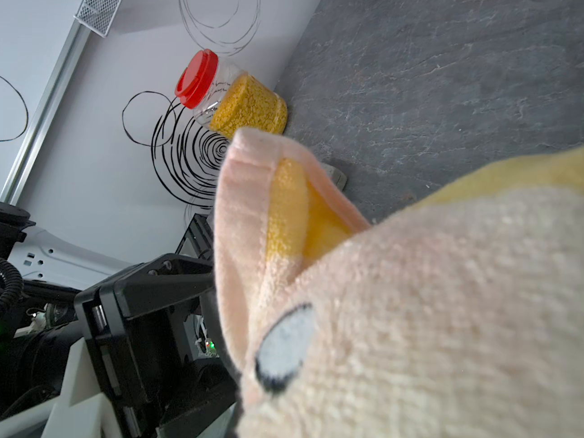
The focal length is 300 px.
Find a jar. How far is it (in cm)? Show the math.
Pixel: (230, 103)
Edges: (214, 130), (249, 74)
Size in the image = √((249 - 214)² + (130 - 74)²) = 66 px
Real size ≈ 12.4 cm
Depth = focal length × real size / size in the image = 300 × 12.4 / 66 = 56.4 cm
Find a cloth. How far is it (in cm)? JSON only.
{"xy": [498, 334], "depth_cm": 4.5}
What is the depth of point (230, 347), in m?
0.085
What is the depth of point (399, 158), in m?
0.412
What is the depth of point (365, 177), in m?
0.446
